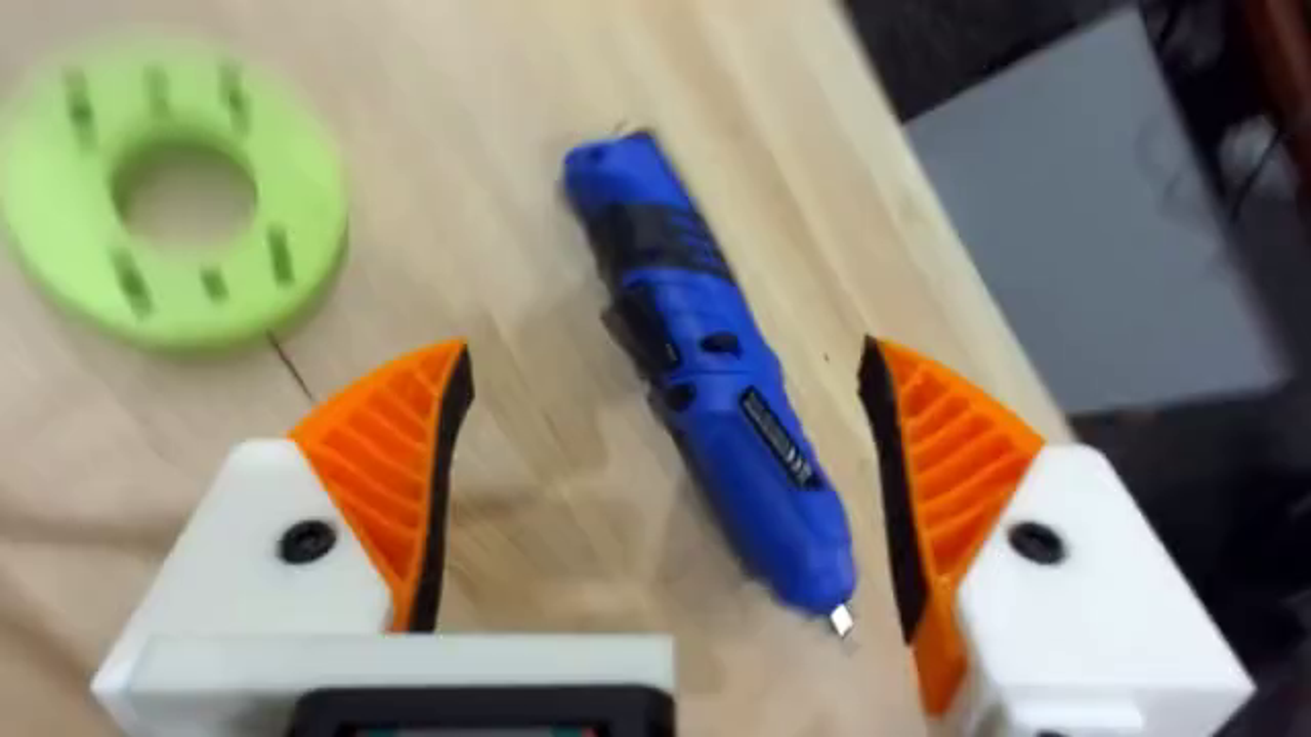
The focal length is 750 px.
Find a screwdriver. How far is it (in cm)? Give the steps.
Position in the image: (705, 410)
Edges: (588, 143), (833, 611)
Size in pixels = sqrt((833 - 588)**2 + (611 - 143)**2) = 528 px
True size ~ 20.3 cm
Depth = focal length * true size / size in pixels = 750 * 20.3 / 528 = 28.8 cm
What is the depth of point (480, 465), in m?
0.28
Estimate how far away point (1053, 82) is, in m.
1.20
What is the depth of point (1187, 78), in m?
1.08
